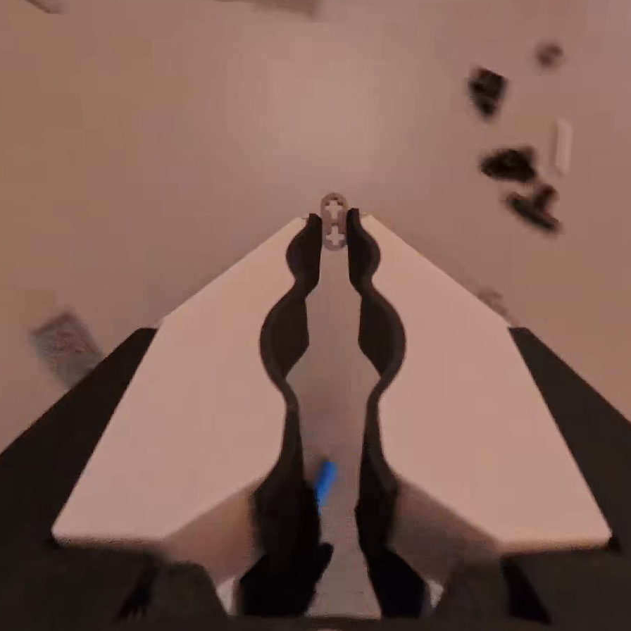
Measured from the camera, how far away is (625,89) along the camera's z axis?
0.24 m

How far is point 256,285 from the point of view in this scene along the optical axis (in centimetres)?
10.4

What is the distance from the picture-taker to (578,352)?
219 millimetres

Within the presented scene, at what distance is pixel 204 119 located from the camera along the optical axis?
0.754ft

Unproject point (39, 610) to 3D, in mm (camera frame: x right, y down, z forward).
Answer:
(-27, 29, 60)

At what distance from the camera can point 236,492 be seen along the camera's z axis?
70 millimetres

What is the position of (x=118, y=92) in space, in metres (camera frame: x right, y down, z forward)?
(-0.081, -0.093, 0.230)

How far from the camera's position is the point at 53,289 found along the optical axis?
21.6cm

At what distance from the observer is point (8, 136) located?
0.740 ft

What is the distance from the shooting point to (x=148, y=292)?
0.22m

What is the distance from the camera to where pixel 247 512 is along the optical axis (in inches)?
2.77
